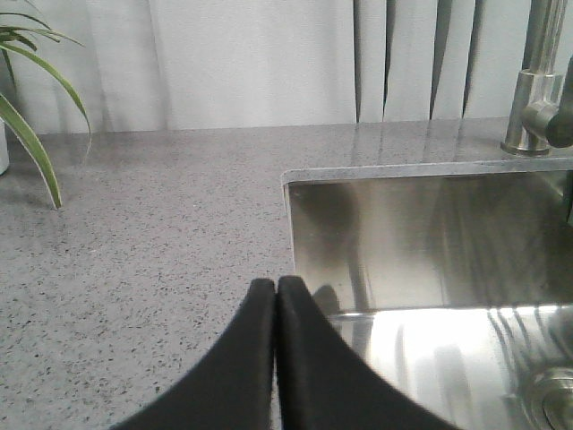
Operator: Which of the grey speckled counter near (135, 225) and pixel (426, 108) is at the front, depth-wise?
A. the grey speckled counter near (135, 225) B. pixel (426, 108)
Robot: A.
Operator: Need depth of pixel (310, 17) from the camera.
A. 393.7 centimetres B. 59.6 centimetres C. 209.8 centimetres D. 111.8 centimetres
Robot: B.
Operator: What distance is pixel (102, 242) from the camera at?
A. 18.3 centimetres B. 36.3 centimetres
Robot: B.
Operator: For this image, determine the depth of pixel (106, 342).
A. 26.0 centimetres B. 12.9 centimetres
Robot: A.
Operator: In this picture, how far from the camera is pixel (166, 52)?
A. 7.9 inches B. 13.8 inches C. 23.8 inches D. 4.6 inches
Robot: C.
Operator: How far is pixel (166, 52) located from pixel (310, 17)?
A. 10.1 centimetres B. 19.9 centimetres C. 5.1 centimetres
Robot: B.
